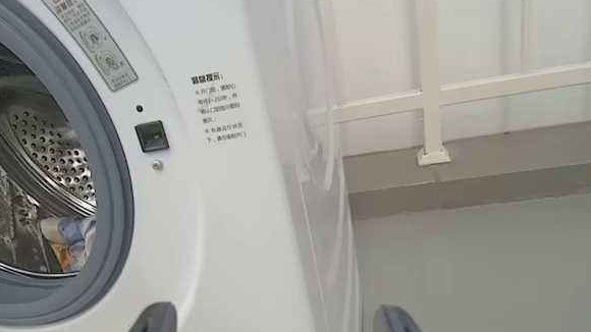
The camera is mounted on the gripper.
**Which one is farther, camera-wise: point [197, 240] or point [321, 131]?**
Point [321, 131]

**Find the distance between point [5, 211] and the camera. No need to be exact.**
0.62 m

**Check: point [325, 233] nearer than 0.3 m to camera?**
Nope

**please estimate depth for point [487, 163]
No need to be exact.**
1.13 m

